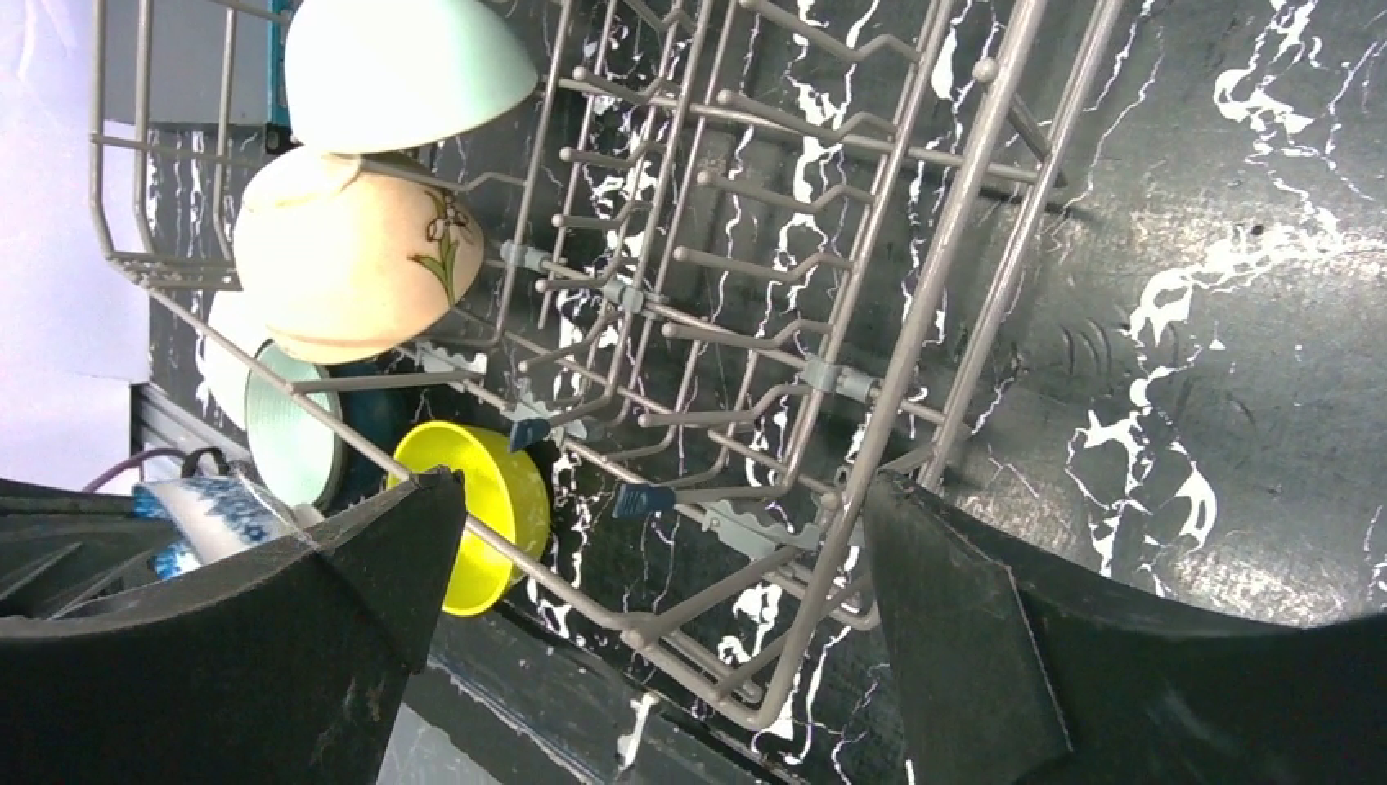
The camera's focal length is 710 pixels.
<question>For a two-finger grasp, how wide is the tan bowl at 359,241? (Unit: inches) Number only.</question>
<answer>4.0</answer>
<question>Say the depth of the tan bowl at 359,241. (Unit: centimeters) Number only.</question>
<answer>31.3</answer>
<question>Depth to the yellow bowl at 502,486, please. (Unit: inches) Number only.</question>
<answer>15.4</answer>
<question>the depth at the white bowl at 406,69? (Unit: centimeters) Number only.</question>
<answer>30.4</answer>
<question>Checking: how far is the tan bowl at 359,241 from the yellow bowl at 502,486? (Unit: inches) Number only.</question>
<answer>5.8</answer>
